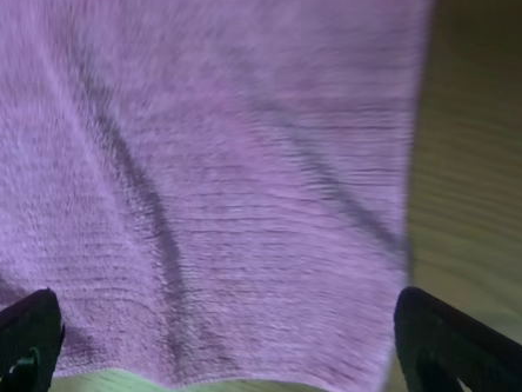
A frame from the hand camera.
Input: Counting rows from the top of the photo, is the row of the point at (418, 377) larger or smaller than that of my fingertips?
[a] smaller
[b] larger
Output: [b] larger
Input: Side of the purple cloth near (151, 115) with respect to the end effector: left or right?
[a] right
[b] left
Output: [b] left
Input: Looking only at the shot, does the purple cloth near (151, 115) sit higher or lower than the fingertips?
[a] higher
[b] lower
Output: [a] higher
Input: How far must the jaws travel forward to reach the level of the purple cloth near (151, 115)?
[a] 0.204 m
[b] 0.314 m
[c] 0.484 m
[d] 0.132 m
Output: [d] 0.132 m
